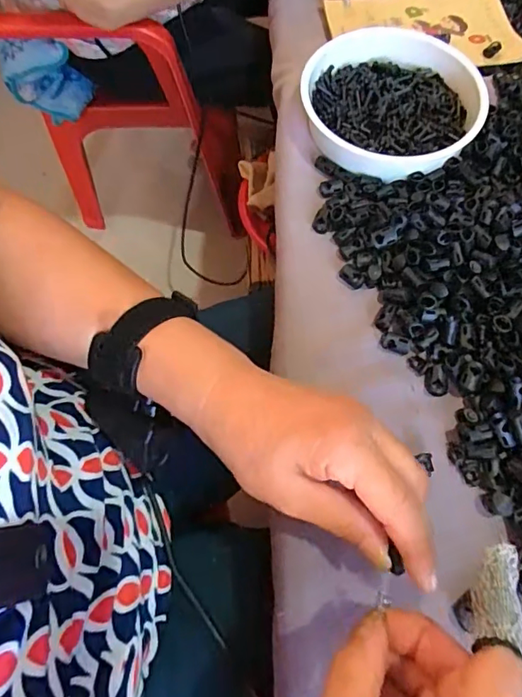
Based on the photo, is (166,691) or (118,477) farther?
(166,691)

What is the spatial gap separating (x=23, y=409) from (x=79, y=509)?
91 mm

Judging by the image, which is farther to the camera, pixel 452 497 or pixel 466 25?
pixel 466 25

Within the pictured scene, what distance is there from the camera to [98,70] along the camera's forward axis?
664 millimetres

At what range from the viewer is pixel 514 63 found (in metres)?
0.43

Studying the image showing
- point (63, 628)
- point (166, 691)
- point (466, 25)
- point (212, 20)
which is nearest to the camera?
point (63, 628)

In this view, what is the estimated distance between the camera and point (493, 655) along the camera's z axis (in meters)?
0.21

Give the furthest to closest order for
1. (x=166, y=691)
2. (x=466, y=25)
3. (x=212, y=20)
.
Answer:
(x=212, y=20) → (x=466, y=25) → (x=166, y=691)

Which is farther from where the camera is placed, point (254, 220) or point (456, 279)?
point (254, 220)

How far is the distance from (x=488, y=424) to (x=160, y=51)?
561 mm

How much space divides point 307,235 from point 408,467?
0.662ft

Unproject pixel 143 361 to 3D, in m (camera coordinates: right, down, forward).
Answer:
(-0.065, 0.002, 0.293)

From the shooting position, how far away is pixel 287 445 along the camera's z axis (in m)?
0.26

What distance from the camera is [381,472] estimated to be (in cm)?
24.6

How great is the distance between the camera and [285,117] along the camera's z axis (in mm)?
428

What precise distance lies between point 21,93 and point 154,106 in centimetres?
18.1

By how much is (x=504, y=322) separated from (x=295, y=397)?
167 millimetres

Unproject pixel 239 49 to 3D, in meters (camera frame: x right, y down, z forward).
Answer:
(-0.032, -0.419, 0.605)

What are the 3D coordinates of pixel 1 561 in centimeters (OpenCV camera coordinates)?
(-10.5, 8.2, 24.1)

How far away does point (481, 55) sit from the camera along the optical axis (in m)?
0.44

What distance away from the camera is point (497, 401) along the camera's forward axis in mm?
319

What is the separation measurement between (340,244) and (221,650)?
0.31 meters

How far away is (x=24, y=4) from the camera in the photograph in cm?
57.6
